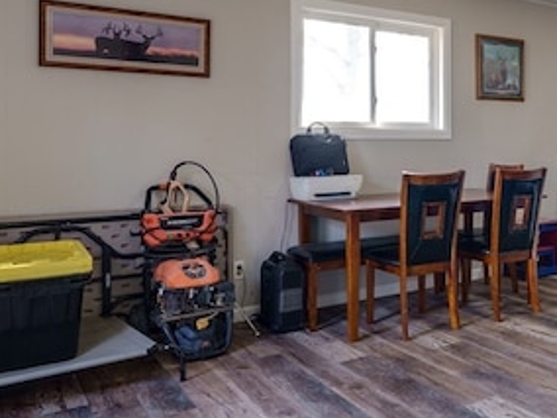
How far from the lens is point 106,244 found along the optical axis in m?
3.71

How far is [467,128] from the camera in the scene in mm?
5034

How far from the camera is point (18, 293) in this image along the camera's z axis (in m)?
2.95

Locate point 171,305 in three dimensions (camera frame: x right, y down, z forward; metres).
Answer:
(-0.53, 0.49, 3.44)

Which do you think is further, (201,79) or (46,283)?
(201,79)

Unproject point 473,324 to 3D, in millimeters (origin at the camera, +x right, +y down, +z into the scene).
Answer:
(1253, 744, 3841)

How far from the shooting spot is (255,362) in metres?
3.47

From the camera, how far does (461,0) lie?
4.89 m

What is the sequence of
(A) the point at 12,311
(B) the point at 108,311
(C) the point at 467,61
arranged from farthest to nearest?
(C) the point at 467,61
(B) the point at 108,311
(A) the point at 12,311

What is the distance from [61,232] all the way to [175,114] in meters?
0.95

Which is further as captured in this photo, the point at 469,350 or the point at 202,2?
the point at 202,2

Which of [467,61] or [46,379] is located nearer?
[46,379]

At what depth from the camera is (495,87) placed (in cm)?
513

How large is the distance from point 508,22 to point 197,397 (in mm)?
4070

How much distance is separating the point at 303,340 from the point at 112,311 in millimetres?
1086

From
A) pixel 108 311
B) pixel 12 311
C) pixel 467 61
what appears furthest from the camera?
pixel 467 61

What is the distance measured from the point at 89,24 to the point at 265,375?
2.20m

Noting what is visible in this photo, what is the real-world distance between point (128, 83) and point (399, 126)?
6.62 ft

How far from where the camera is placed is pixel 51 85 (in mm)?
3700

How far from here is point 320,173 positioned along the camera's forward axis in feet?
13.8

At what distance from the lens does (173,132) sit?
3.99 meters

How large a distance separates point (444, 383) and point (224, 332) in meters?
1.27

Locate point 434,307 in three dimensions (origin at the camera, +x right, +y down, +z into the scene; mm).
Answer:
(1125, 704, 4344)
